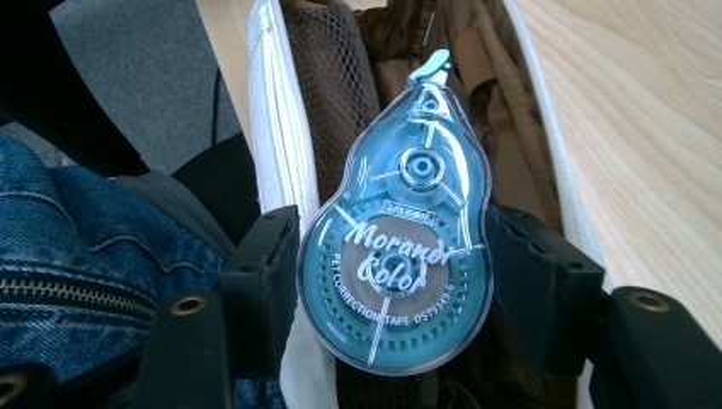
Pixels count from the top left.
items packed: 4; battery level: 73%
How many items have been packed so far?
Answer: 4 items
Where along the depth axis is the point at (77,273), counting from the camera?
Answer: Approximately 5.8 inches
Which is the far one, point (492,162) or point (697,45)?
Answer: Point (697,45)
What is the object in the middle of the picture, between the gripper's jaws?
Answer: It is a teal correction tape dispenser.
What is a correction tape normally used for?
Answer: It is used to cover up writing mistakes on paper so they can be written over.
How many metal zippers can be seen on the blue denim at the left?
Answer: There is one metal zipper on the denim.
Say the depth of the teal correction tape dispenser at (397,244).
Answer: Approximately 3.5 inches
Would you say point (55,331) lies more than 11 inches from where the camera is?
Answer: No
